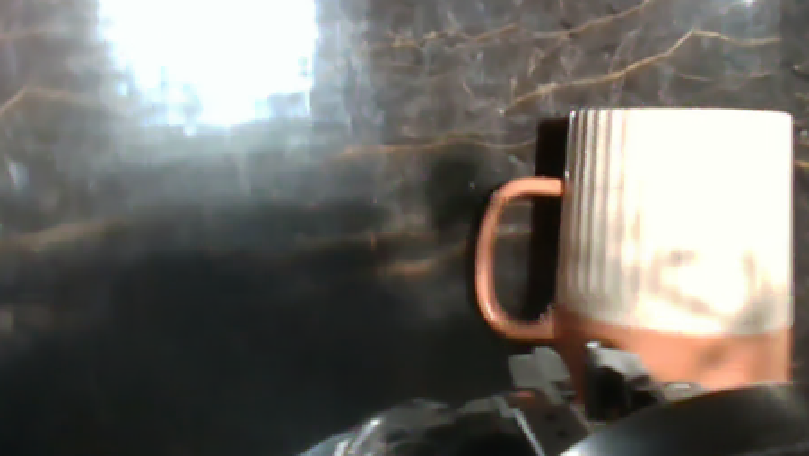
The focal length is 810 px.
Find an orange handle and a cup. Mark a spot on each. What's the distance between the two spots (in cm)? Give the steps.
Orange handle: pixel (530, 187), depth ~ 31.0 cm
Cup: pixel (673, 280), depth ~ 26.9 cm
Gap in the image plane ~ 5.3 cm
Depth gap = 31.0 - 26.9 = 4.1 cm
Distance = sqrt(gap in the image plane**2 + depth gap**2) = sqrt(5.3**2 + 4.1**2) = 6.7 cm
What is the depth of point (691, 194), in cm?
26.9
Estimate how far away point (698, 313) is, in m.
0.27
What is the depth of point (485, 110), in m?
0.32
